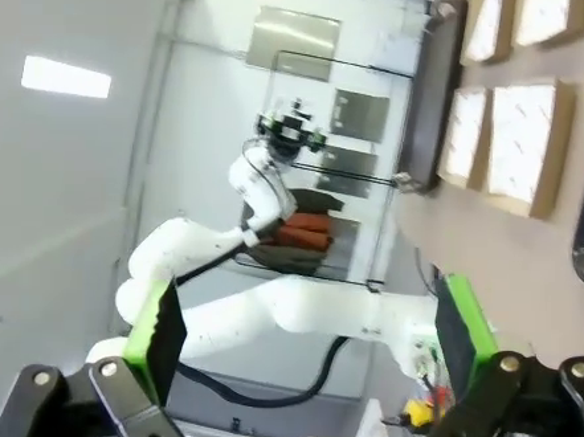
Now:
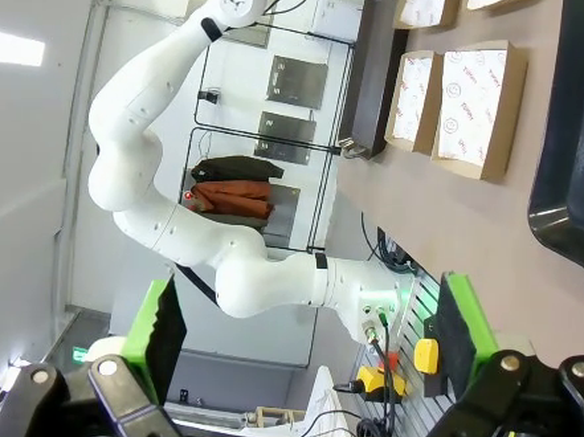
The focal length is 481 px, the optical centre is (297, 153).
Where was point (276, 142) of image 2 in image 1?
[337, 175]
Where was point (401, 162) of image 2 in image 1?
[454, 197]
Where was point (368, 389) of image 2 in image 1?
[416, 423]
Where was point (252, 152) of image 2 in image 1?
[313, 185]
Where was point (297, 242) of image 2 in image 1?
[356, 275]
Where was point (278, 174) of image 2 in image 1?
[338, 207]
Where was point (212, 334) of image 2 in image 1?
[265, 363]
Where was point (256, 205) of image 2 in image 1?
[315, 238]
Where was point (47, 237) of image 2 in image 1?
[106, 264]
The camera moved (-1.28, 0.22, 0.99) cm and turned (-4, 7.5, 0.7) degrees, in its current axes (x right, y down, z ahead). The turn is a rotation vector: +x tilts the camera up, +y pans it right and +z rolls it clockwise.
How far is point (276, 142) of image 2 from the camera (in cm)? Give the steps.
Same point in image 1: (337, 175)
Lens distortion: small
With the camera's turn undone = (337, 175) rotated by (4, -7.5, -0.7) degrees = (274, 141)
Shift in x = 274 - 276 = -2 px, too small to triangulate
Estimated depth ≈ 443.9 cm
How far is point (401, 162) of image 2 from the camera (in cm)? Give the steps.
Same point in image 1: (454, 197)
Lens distortion: too large to triangulate
Estimated depth ≈ 76.1 cm
